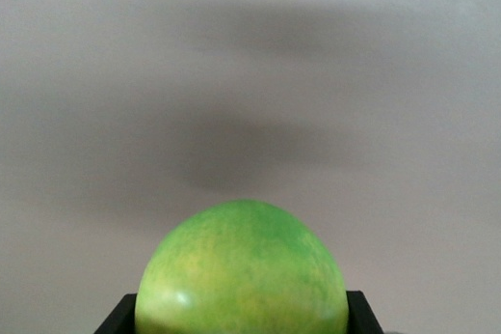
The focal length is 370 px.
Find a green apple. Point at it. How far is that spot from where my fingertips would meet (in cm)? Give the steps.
Where the fingertips would meet: pixel (244, 301), depth ~ 16.4 cm
Green apple: pixel (242, 313), depth ~ 11.3 cm
Forward = object depth - fingertip depth = 11.3 - 16.4 = -5.1 cm
Right of the fingertips ~ 0.3 cm
Down from the fingertips ~ -1.5 cm
Distance = sqrt(forward**2 + right**2 + down**2) = sqrt((-5.1)**2 + 0.3**2 + (-1.5)**2) = 5.3 cm
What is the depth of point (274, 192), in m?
0.372
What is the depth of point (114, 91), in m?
0.352
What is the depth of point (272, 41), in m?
0.308
